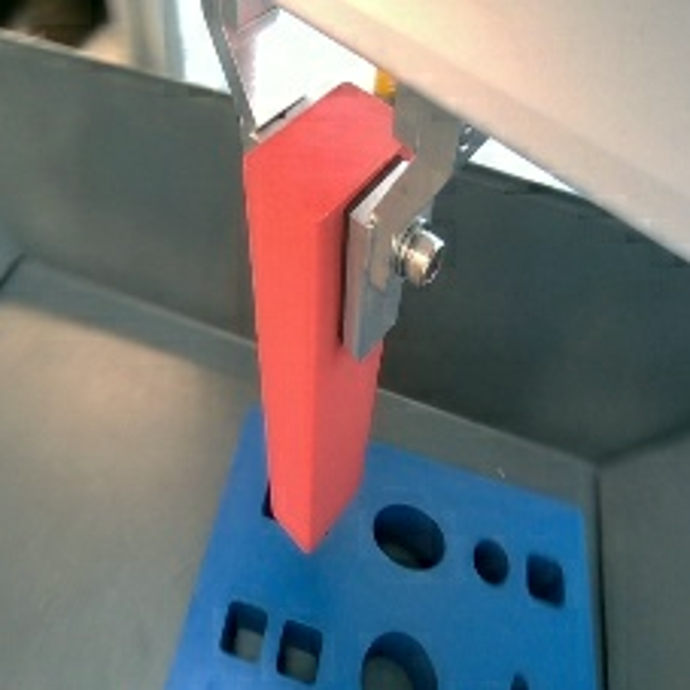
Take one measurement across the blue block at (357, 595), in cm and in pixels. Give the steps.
Real size ≈ 23.3 cm
Edge pixels: (196, 595), (588, 595)
Apparent size = 588 − 196 = 392 px
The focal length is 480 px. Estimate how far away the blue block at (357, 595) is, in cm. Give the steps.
Distance = focal length × real size / apparent size = 480 × 23.3 / 392 = 28.5 cm
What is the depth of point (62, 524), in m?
0.341
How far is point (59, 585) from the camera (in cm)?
32.2
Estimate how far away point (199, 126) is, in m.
0.330
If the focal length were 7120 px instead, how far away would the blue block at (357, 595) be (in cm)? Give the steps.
Distance = focal length × real size / apparent size = 7120 × 23.3 / 392 = 423.2 cm
